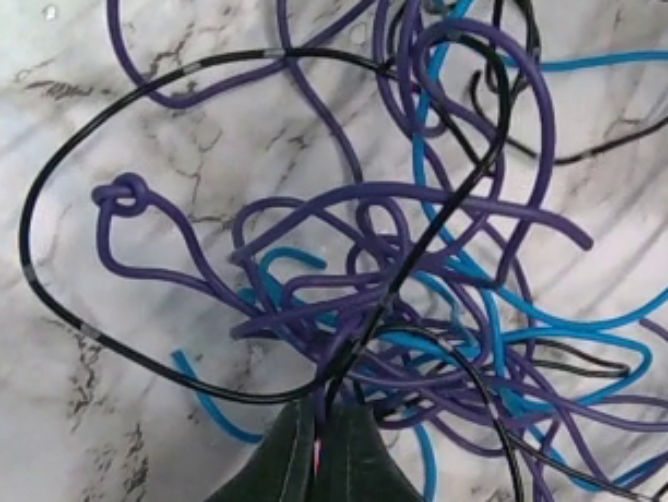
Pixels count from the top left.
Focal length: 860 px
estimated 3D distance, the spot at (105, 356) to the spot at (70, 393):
0.9 centimetres
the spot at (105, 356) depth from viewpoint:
15.9 centimetres
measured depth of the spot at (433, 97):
17.1 centimetres
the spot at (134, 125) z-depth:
15.8 centimetres
